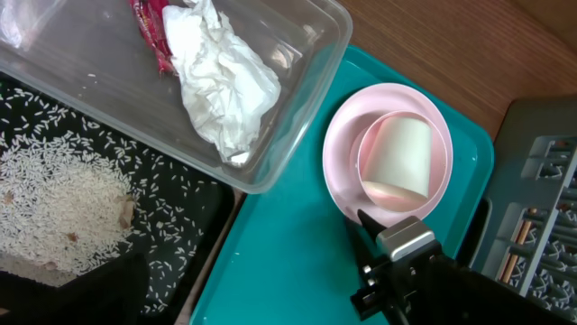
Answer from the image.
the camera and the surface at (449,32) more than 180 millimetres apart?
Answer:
Yes.
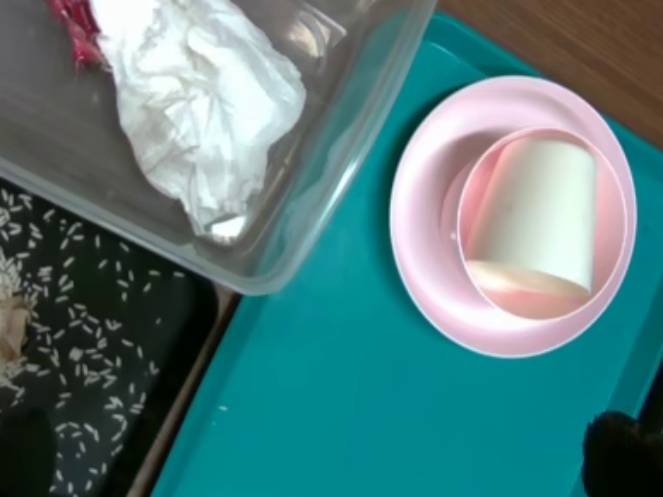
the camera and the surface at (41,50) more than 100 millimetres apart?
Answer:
Yes.
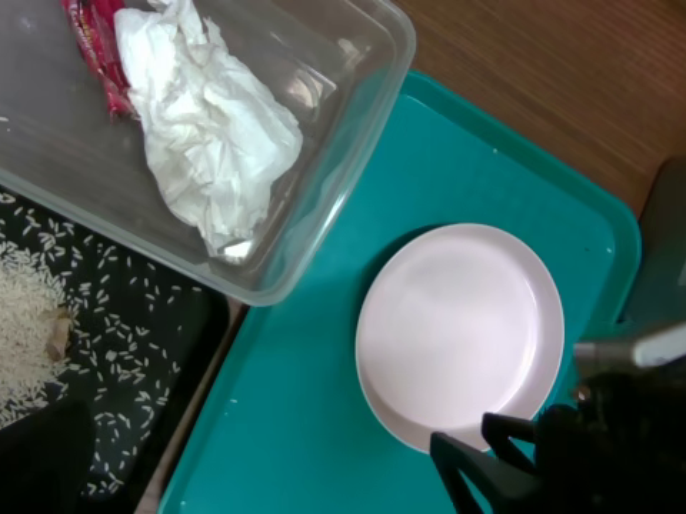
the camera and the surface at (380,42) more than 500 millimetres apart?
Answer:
No.
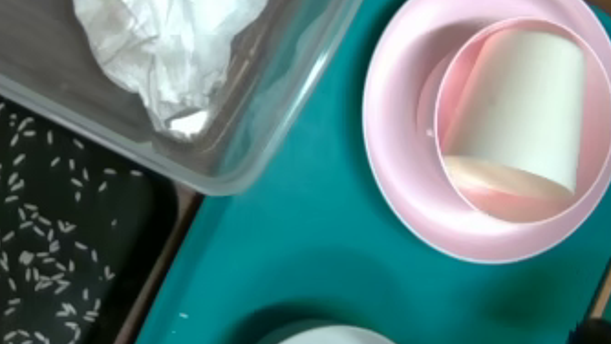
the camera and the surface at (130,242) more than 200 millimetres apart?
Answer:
Yes.
